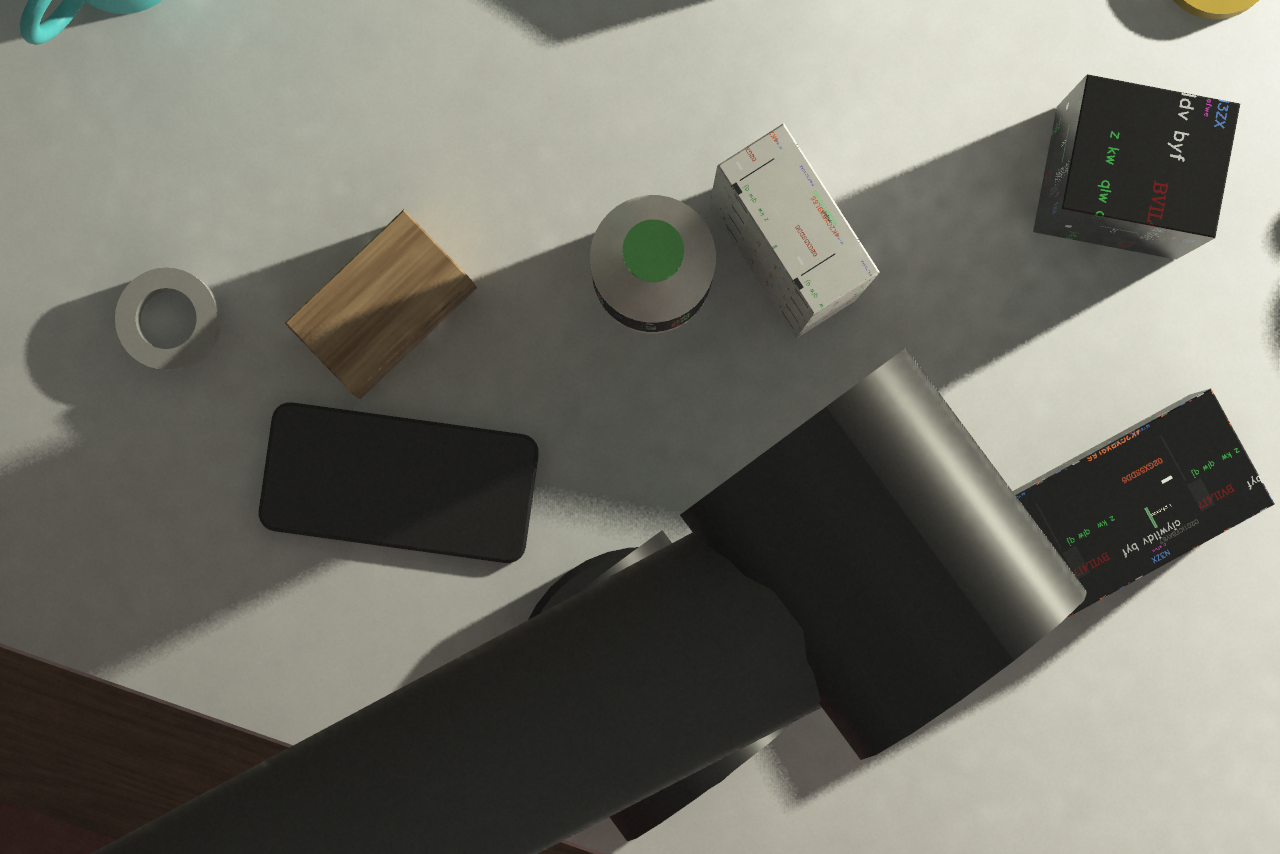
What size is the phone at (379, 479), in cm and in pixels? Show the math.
True size ≈ 14.1 cm
Edges: (265, 464), (531, 501)
Size in pixels = √((531 - 265)² + (501 - 464)²) = 269 px
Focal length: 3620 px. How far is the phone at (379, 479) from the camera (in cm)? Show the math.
Distance = focal length · true size / size in pixels = 3620 · 14.1 / 269 = 189.7 cm
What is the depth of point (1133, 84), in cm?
178.5
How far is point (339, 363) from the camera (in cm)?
186.3
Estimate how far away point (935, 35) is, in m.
1.918
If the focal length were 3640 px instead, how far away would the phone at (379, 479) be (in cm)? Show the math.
Distance = focal length · true size / size in pixels = 3640 · 14.1 / 269 = 190.8 cm
